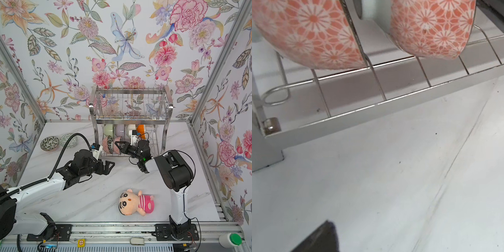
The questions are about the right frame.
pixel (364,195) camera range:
228 mm
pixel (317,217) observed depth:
223 mm
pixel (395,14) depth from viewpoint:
158 mm
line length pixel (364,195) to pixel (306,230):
41 mm
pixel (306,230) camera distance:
220 mm
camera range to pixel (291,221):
221 mm
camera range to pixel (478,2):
144 mm
